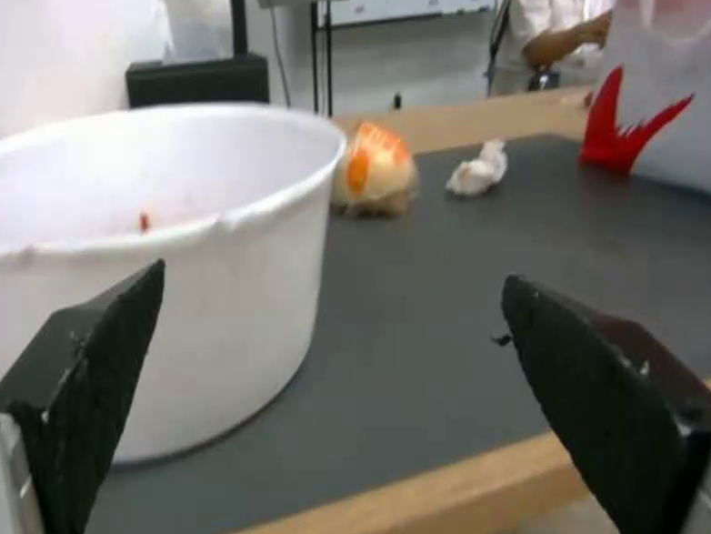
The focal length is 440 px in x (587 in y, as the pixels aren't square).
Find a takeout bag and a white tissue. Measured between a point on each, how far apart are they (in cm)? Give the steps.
Takeout bag: at (663, 104), depth ~ 41.5 cm
White tissue: at (478, 175), depth ~ 44.2 cm
Gap in the image plane ~ 17.3 cm
Depth gap = 44.2 - 41.5 = 2.7 cm
Total distance = sqrt(gap in the image plane**2 + depth gap**2) = sqrt(17.3**2 + 2.7**2) = 17.5 cm
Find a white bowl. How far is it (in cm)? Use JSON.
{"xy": [24, 226], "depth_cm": 26.8}
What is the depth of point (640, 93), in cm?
43.6
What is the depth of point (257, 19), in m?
2.714
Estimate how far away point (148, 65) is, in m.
0.626
